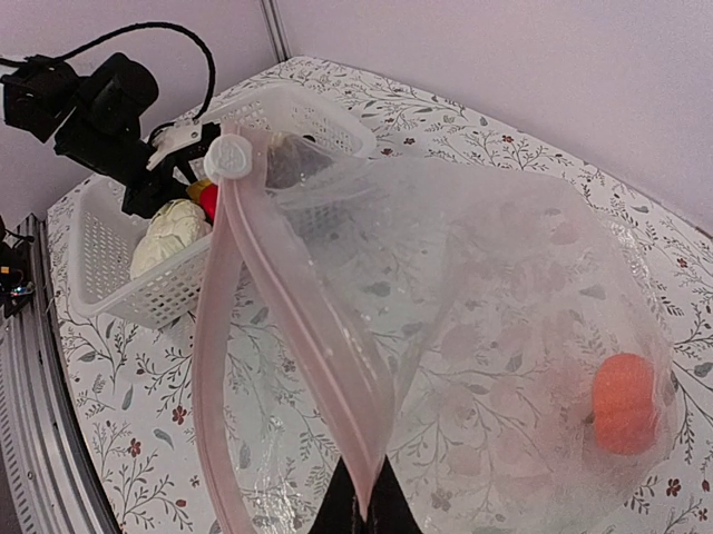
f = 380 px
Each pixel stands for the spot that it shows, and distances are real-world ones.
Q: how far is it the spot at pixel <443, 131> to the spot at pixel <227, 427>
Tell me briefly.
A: Around 483 millimetres, point to point.
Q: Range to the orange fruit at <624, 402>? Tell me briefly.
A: I'd estimate 234 millimetres.
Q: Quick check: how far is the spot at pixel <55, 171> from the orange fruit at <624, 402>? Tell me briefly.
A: 1013 millimetres
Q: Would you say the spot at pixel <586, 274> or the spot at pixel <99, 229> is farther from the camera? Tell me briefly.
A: The spot at pixel <99, 229> is the more distant one.
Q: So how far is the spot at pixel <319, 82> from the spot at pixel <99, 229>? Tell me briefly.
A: approx 510 millimetres
